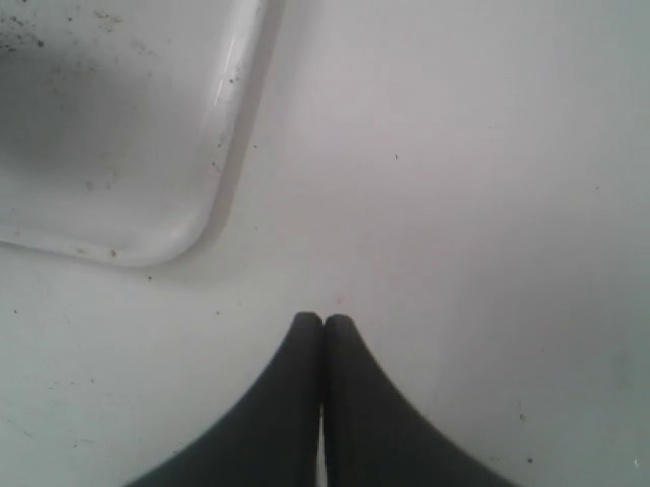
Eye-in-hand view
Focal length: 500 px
Query: Distance of pixel column 472, row 99 from the lens? Use a full sentence.
Result: The photo places pixel column 472, row 99 at a depth of 273 mm.
Query: What's the z-distance of pixel column 513, row 169 from the camera? Tell me briefly.
Result: The depth at pixel column 513, row 169 is 267 mm.
Query: How far into the scene is pixel column 591, row 284, counting from the camera? Use a full sentence.
Result: From where the picture was taken, pixel column 591, row 284 is about 258 mm away.
Query: Report the point-to-point distance between pixel column 19, row 289 and pixel column 15, row 234. Use a full sentence.
Result: The straight-line distance between pixel column 19, row 289 and pixel column 15, row 234 is 24 mm.
